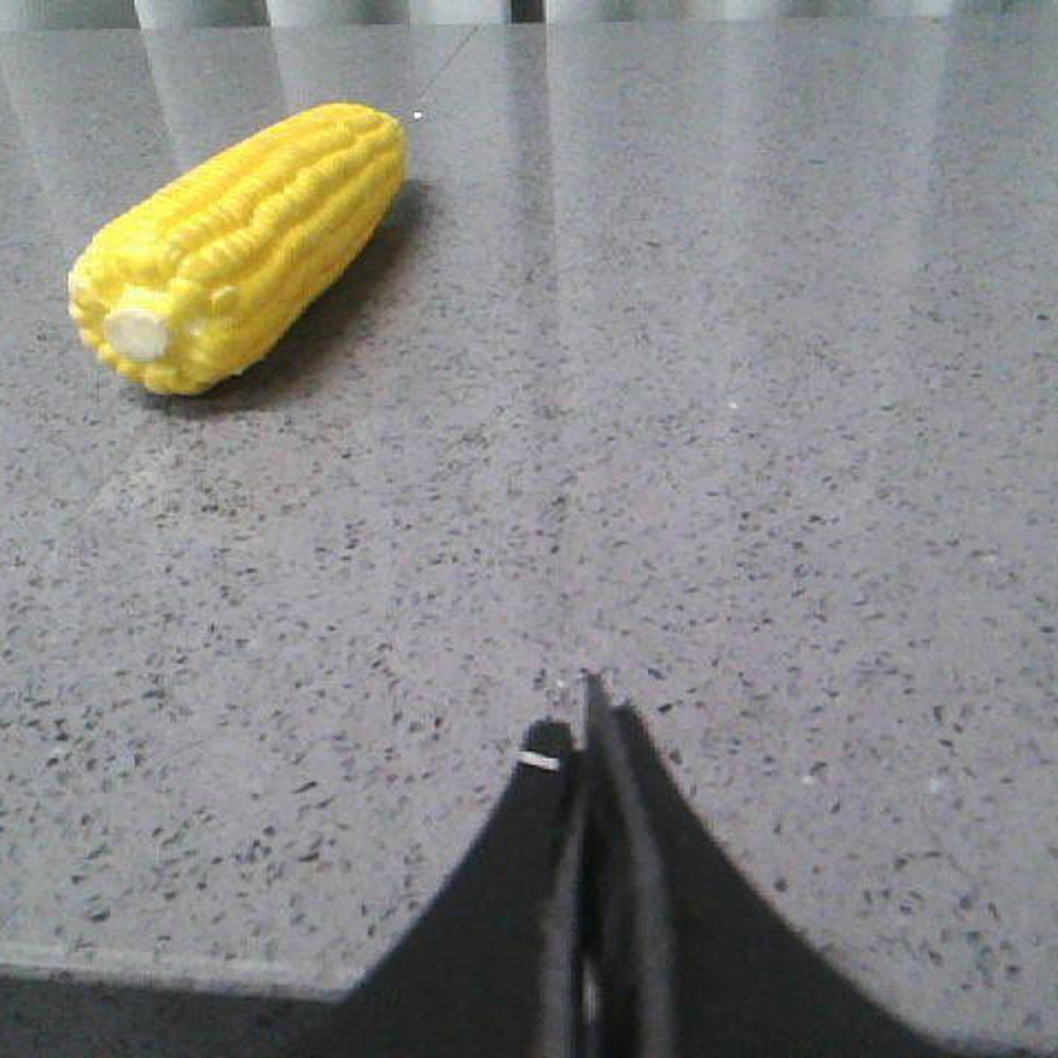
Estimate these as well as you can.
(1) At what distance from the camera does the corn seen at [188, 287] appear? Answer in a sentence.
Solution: The z-distance from the camera to the corn seen at [188, 287] is 26.2 cm.
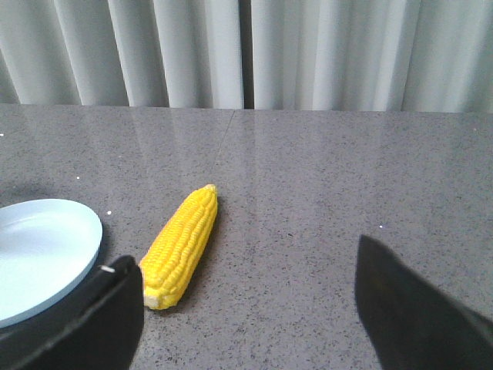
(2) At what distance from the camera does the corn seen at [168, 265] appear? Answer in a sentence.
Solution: The z-distance from the camera to the corn seen at [168, 265] is 34.5 cm.
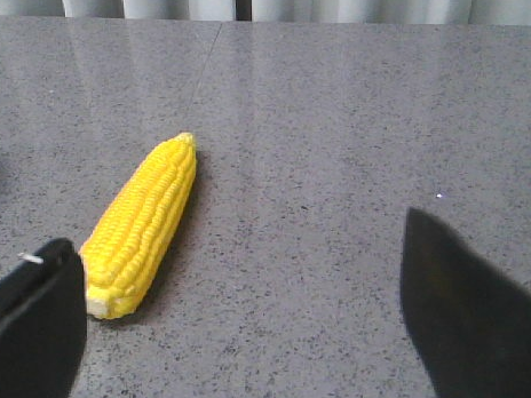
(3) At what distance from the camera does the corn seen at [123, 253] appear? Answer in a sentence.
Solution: The z-distance from the camera to the corn seen at [123, 253] is 34.2 cm.
